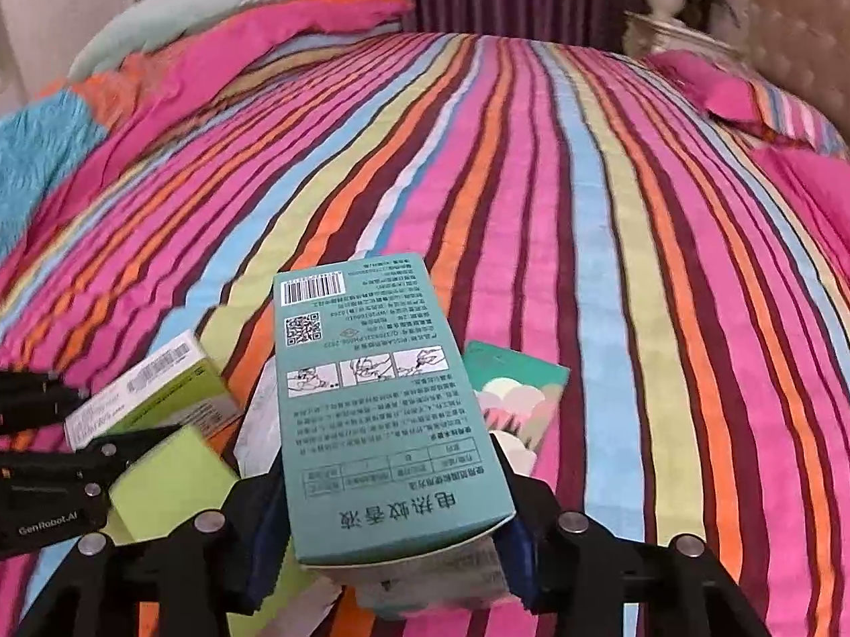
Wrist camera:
- Quick one: is the teal box @ (393, 469) under 7 cm wide? (Y/N)
- Y
- Please tell me the depth of the teal box @ (393, 469) as seen from the camera. No need to be exact.
- 8 cm, roughly.
